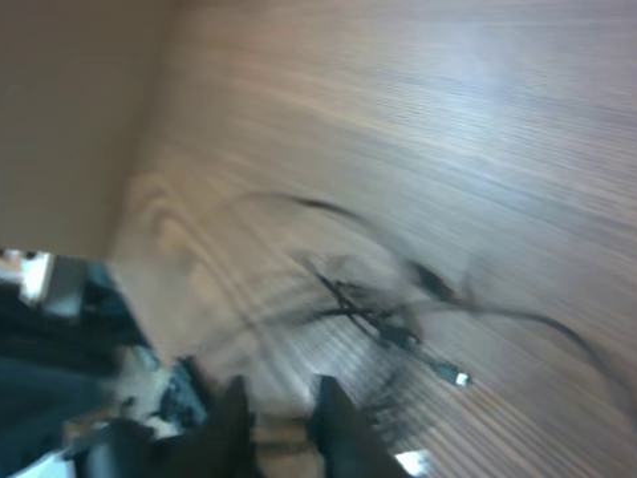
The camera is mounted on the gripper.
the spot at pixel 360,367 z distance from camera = 36.6 cm.
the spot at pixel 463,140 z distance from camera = 32.3 cm.
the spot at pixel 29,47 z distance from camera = 65.1 cm.
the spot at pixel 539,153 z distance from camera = 28.5 cm.
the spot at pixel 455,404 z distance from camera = 30.4 cm.
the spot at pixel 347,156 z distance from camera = 40.5 cm.
